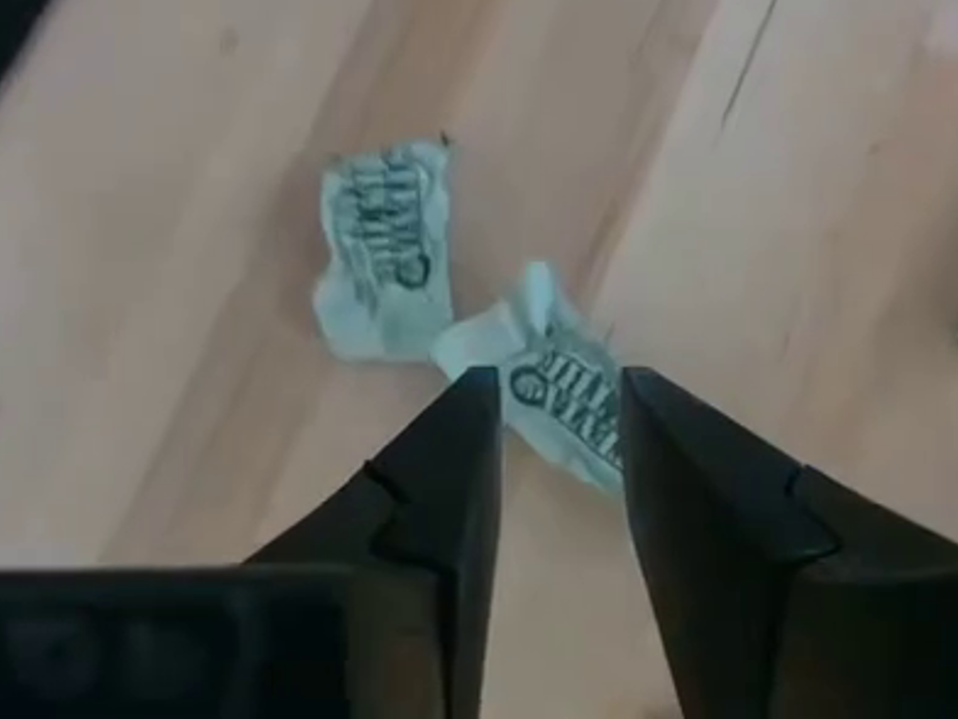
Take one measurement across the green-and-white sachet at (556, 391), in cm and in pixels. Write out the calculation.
True size ≈ 2.3 cm
Edges: (512, 427), (606, 353)
Size in the image = √((606 - 512)² + (427 - 353)²) = 120 px
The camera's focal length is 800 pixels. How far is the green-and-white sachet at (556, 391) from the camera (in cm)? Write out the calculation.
Depth = focal length × true size / size in the image = 800 × 2.3 / 120 = 15.3 cm
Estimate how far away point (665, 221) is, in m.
0.168
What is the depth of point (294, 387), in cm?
16.0
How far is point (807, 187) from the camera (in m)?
0.169
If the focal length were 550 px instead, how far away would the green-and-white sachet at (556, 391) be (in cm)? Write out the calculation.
Depth = focal length × true size / size in the image = 550 × 2.3 / 120 = 10.5 cm
